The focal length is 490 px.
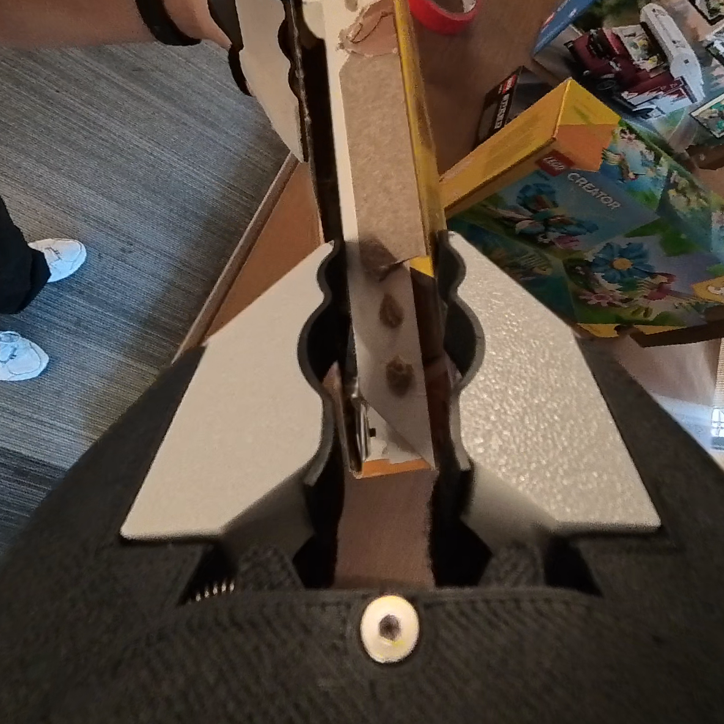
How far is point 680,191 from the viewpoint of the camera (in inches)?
13.62

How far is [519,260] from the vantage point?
0.457 meters

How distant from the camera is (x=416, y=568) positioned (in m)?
0.451

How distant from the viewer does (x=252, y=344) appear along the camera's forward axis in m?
0.096

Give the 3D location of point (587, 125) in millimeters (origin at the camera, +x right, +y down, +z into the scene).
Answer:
(159, -167, 313)

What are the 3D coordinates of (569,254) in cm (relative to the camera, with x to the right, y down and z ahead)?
(18.6, -9.8, 41.7)

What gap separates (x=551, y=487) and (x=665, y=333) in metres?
0.521

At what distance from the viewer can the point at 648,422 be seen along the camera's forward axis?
0.077 meters

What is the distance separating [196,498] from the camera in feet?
0.238

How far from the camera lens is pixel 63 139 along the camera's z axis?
1413mm

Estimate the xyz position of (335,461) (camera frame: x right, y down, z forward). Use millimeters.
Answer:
(-4, 15, 82)

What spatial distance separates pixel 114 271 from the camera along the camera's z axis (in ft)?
4.758

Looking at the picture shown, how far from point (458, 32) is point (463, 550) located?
543 millimetres

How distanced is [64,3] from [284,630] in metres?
0.433

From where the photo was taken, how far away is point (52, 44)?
358 millimetres
